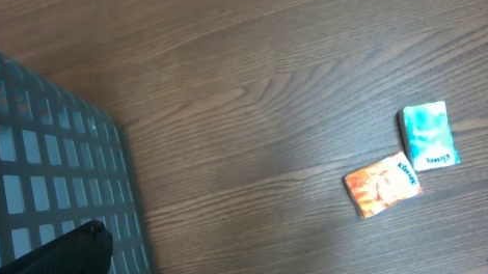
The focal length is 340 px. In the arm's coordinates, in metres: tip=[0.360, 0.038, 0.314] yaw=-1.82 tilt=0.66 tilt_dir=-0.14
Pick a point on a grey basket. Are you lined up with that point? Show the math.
Grey basket: pixel (29, 162)
Going straight down, the gripper lands at: (311, 200)
Gap right in the picture ~ -0.198 m
Gap up in the picture ~ 0.031 m
Picture right, in the arm's axes = (cos(yaw), sin(yaw)) = (cos(-1.82), sin(-1.82)) = (-0.247, -0.969)
Picture up, in the arm's axes = (-sin(yaw), cos(yaw)) = (0.969, -0.247)
Move = gap right * picture right + gap up * picture up = -0.198 * (-0.247, -0.969) + 0.031 * (0.969, -0.247) = (0.079, 0.184) m
Goal = tip + move = (0.360, 0.038) + (0.079, 0.184) = (0.439, 0.222) m
Length of the move = sqrt(0.079**2 + 0.184**2) = 0.200 m
Lined up (within 0.02 m)? 0.200 >= 0.02, so no
